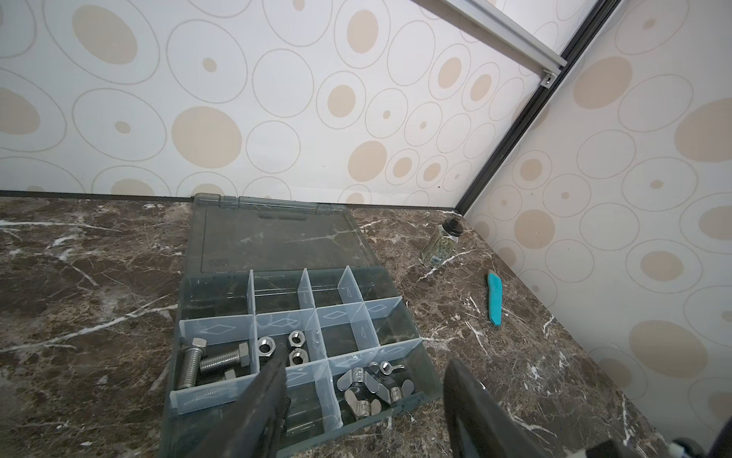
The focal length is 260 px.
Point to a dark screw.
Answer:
(286, 408)

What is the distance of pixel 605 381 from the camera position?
52.7 cm

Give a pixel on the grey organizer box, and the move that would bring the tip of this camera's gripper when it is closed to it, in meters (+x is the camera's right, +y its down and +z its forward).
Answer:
(301, 430), offset (-0.067, 0.158, 0.190)

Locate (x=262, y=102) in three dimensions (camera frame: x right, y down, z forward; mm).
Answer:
(-177, -205, 449)

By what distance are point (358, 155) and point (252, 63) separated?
10.80 inches

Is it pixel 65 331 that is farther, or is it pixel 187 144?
pixel 187 144

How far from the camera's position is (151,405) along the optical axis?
255 mm

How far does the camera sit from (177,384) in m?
0.251

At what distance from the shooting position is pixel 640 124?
54.7 cm

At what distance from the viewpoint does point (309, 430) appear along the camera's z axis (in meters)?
0.286

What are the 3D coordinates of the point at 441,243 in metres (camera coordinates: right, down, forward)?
(0.166, 0.030, 0.544)

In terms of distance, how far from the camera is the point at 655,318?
1.760 ft

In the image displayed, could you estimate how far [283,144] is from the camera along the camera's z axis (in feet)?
1.684

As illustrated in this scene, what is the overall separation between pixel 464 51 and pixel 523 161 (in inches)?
14.51

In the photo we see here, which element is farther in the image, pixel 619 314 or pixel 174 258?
pixel 619 314

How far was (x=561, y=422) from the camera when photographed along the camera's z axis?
1.373ft

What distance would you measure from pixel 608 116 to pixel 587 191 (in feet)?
0.527

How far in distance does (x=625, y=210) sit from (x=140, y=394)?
35.07 inches
